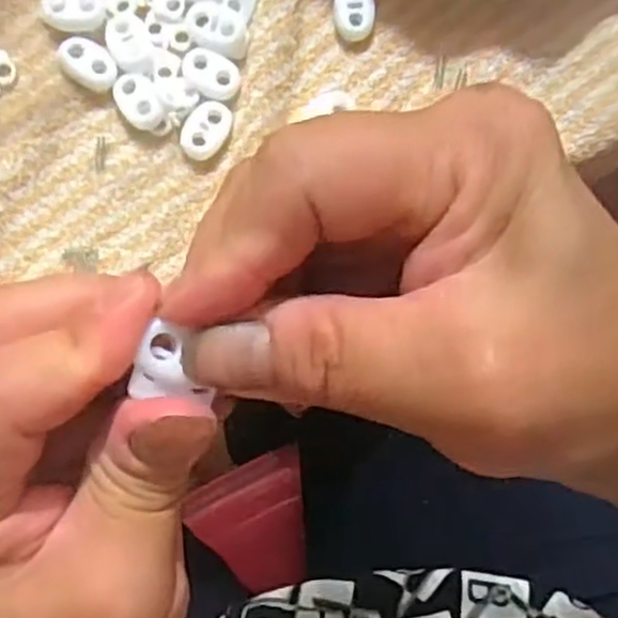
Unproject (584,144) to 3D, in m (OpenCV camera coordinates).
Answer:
(0.106, -0.063, 0.318)

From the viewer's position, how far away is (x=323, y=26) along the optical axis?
307mm

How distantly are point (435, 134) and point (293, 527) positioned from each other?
33.1cm

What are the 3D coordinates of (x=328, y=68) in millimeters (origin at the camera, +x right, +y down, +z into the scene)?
(7, -91, 306)

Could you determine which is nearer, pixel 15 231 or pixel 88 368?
pixel 88 368

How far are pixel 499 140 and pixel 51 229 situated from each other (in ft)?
0.61

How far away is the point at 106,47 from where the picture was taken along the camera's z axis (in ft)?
0.94

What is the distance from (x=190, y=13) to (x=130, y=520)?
8.01 inches

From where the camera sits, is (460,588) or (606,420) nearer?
(606,420)

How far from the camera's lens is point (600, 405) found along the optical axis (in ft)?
0.47

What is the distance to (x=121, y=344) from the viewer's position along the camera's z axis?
15.0 cm

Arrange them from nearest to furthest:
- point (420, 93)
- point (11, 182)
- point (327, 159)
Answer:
point (327, 159) → point (11, 182) → point (420, 93)

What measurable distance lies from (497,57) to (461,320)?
20.7 centimetres

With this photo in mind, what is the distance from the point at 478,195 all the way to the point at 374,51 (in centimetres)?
18.2

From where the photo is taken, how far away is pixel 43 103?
28.5 cm

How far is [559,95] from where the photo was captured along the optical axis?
1.044 feet

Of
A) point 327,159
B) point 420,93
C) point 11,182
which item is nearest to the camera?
point 327,159

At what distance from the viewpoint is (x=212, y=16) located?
0.954ft

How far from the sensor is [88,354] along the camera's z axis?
0.485ft

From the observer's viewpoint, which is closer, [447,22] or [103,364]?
[103,364]

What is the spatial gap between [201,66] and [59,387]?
0.18 meters

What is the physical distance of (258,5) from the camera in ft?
0.98

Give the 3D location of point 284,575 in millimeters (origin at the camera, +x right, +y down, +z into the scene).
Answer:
(-14, 153, 429)
